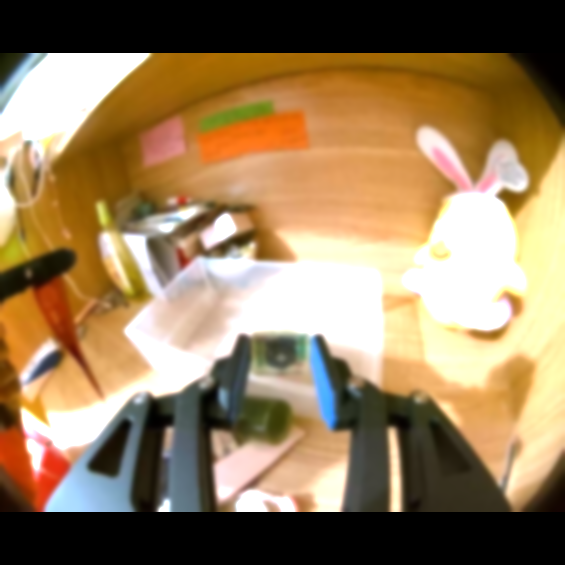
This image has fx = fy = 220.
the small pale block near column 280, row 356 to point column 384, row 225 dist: 298 mm
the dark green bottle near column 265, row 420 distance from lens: 143 mm
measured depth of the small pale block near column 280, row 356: 119 mm
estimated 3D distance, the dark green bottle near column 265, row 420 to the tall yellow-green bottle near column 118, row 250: 376 mm
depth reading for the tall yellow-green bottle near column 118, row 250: 319 mm
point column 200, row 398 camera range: 68 mm
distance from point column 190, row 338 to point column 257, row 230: 233 mm
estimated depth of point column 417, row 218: 286 mm
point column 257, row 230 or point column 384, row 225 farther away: Point column 257, row 230
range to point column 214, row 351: 266 mm
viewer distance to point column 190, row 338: 289 mm
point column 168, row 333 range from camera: 262 mm
